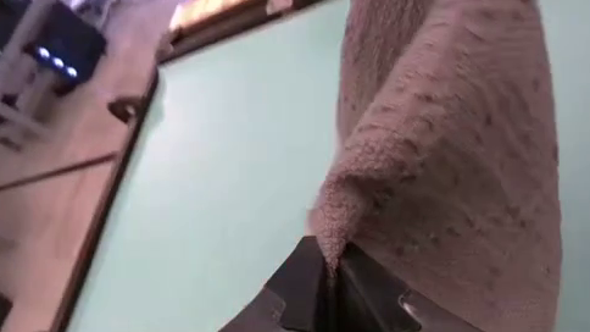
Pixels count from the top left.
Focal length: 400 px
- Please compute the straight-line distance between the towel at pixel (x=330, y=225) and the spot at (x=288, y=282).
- Approximately 0.03m
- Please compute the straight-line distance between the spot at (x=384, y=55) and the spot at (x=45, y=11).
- Approximately 3.79m
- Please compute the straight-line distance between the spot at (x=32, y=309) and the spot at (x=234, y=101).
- Approximately 2.40m
